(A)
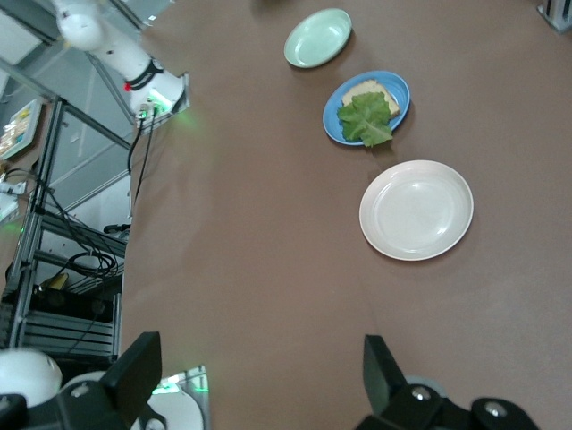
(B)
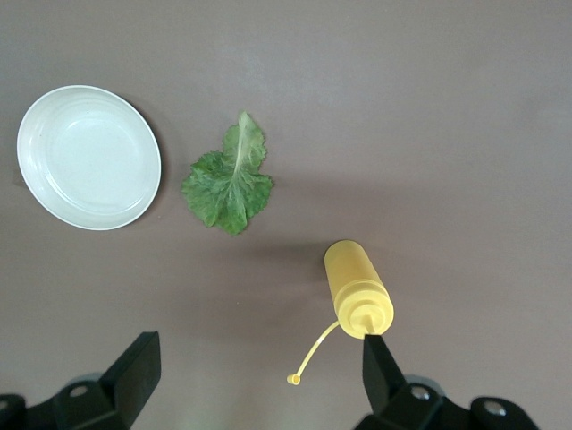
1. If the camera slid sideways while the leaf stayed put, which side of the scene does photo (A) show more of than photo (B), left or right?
Left
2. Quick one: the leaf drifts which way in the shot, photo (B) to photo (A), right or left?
Right
